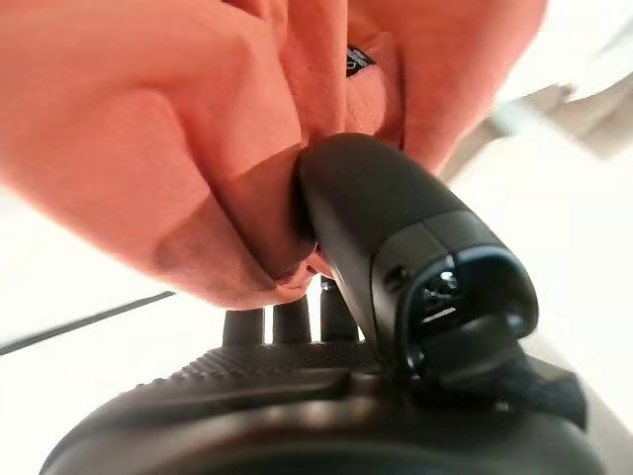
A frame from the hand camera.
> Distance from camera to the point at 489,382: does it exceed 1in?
yes
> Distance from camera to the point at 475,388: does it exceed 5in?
no
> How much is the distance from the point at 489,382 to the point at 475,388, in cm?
My estimate is 0.2cm.
